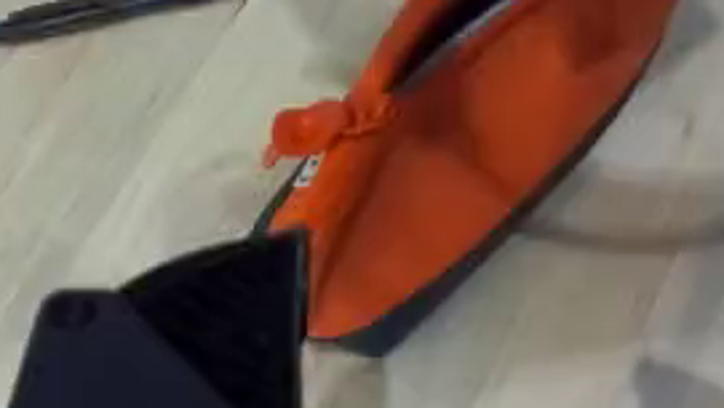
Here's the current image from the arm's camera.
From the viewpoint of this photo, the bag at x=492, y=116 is 35.9 cm away.
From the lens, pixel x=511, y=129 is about 36.6 cm away.
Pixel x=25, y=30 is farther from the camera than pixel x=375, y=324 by 7.9 cm.
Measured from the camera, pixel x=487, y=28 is 34.4 cm away.
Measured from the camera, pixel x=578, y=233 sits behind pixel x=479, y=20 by 6.8 cm.
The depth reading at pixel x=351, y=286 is 35.4 cm.
